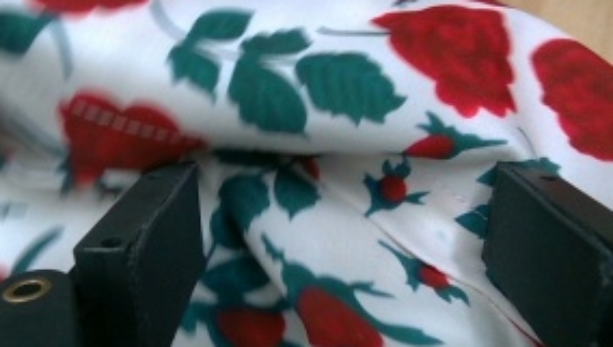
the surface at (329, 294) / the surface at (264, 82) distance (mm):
45
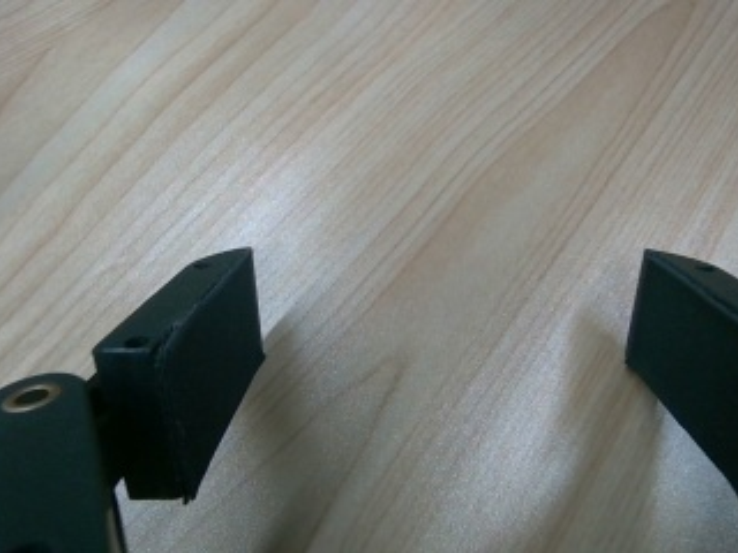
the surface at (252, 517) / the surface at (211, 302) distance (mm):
42
